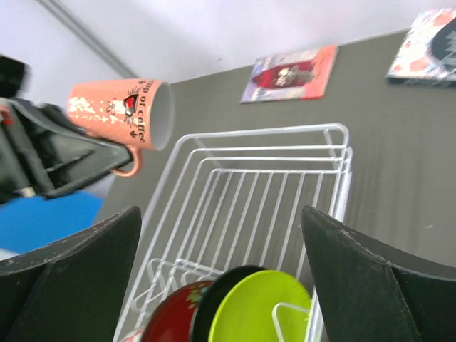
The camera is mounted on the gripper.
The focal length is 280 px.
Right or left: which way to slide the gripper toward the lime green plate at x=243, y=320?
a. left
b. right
b. right
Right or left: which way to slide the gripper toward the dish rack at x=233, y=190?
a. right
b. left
a. right
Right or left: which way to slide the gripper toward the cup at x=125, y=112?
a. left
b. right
a. left
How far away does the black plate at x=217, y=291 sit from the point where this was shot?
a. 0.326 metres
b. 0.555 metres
a. 0.326 metres
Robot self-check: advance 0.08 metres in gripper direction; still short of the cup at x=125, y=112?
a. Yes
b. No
a. Yes
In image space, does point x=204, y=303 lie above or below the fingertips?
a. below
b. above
a. below
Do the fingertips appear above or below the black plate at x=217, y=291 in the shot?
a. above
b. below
a. above
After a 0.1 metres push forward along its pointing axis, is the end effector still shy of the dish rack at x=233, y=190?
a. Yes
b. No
a. Yes
